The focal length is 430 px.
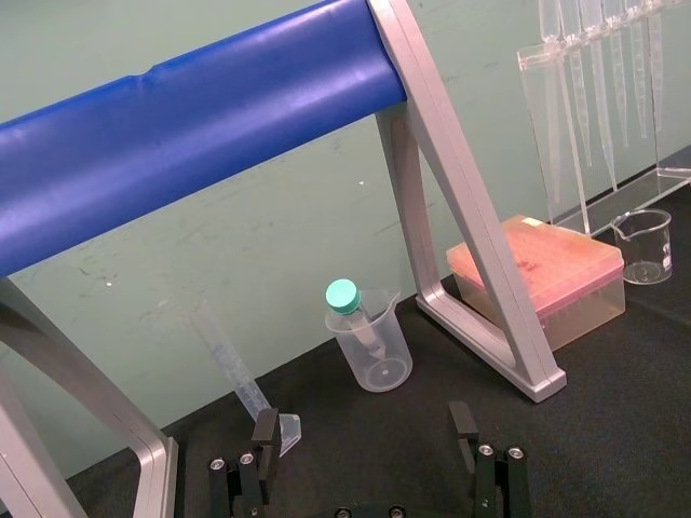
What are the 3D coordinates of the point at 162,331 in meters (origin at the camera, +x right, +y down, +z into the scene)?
(-0.294, 0.114, 0.671)

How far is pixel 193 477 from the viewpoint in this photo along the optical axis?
347mm

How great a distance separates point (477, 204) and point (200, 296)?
527 mm

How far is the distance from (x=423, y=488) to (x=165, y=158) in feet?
0.782

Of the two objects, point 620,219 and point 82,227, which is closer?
point 82,227

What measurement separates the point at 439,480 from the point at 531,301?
0.391ft

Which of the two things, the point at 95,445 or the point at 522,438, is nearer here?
the point at 522,438

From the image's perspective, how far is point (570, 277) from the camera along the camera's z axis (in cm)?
27.3

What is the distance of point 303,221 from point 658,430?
1.701ft

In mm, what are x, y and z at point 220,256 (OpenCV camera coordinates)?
(-194, -4, 648)

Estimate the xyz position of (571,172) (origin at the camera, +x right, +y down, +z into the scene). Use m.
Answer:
(0.156, -0.061, 0.299)

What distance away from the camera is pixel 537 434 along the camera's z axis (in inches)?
9.76

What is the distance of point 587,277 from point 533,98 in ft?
0.408

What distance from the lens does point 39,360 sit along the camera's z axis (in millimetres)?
299

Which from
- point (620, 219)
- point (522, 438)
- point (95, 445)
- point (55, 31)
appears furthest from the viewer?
point (95, 445)

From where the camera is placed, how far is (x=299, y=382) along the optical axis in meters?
0.385

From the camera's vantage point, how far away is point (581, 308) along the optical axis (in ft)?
0.926

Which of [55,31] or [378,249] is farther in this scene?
[378,249]

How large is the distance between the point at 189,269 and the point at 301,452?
0.411 m

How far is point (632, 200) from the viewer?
338 millimetres

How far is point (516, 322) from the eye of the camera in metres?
0.250

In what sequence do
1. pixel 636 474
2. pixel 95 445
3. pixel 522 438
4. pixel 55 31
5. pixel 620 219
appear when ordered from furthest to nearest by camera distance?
pixel 95 445 → pixel 55 31 → pixel 620 219 → pixel 522 438 → pixel 636 474

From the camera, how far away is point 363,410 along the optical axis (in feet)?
1.071
